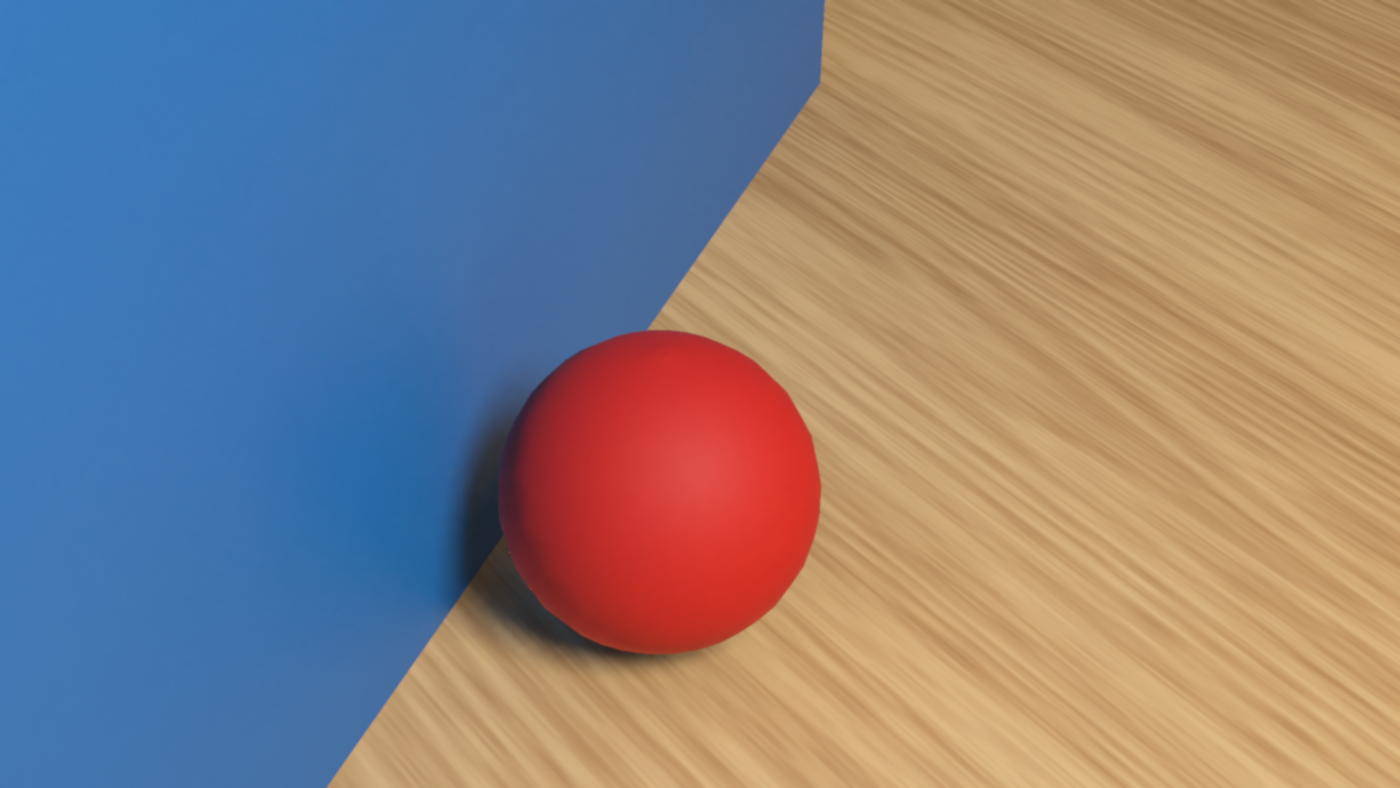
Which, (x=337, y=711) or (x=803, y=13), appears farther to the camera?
(x=803, y=13)

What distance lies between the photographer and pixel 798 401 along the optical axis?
0.43 metres

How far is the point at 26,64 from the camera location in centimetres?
23.3

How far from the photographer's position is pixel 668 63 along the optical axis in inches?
17.23

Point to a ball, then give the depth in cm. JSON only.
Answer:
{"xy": [659, 492], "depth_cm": 34.0}

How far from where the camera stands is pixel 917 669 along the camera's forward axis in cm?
36.9

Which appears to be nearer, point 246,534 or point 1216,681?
point 246,534

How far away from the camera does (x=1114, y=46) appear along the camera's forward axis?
57.9 cm

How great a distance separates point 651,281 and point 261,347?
16.5 cm

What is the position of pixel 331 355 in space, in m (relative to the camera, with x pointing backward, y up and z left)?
(-0.316, 0.005, 0.049)

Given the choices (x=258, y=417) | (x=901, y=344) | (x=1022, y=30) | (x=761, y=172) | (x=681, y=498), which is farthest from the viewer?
(x=1022, y=30)

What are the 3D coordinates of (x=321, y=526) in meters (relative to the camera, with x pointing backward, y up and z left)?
(-0.323, -0.018, 0.051)

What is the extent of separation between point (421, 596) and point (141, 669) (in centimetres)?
8.8

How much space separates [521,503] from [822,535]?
6.8cm

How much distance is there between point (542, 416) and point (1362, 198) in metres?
0.23

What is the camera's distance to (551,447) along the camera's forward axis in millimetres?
347

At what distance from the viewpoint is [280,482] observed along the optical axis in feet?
1.01

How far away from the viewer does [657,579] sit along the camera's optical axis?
1.126ft
